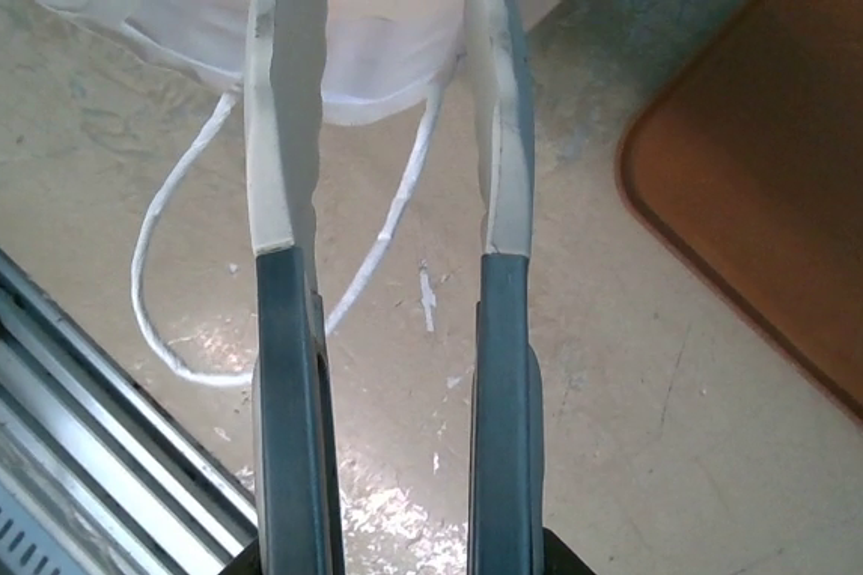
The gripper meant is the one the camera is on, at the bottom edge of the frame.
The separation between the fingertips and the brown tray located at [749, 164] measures two hundred seventy-one millimetres.
